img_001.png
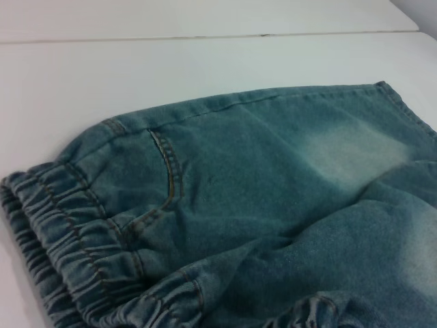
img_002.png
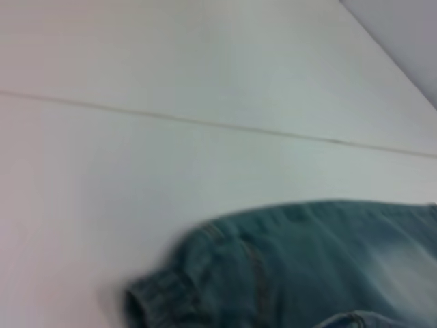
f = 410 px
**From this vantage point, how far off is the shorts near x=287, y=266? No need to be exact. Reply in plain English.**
Around 337 mm.

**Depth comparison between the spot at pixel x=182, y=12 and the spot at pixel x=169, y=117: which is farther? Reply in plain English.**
The spot at pixel x=182, y=12 is more distant.

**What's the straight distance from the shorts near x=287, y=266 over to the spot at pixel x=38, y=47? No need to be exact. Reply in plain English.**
roughly 298 mm

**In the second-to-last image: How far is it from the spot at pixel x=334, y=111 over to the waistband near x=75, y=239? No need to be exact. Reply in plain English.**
It's about 327 mm.

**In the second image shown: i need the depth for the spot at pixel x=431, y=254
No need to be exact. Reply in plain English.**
Roughly 485 mm from the viewpoint.

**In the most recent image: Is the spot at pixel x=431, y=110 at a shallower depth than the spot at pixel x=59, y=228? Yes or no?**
no

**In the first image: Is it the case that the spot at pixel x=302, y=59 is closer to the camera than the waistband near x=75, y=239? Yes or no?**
no

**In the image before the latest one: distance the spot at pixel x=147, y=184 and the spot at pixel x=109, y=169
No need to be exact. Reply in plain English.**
Around 26 mm.

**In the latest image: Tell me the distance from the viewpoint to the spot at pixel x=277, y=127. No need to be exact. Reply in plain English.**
About 514 mm.

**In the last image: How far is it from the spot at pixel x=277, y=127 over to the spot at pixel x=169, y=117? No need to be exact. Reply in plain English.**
Looks like 156 mm.

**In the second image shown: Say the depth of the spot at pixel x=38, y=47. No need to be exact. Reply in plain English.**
390 mm or so.

